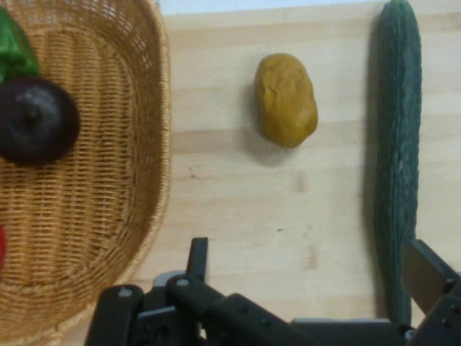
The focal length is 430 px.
Query: After trading the spots of the green pepper located at (18, 59) and the potato, which way would the potato have moved in the picture, left or right?
Result: left
Query: From the camera's view, the space between the green pepper located at (18, 59) and the potato lies on which side of the green pepper located at (18, 59), right or left?
Result: right
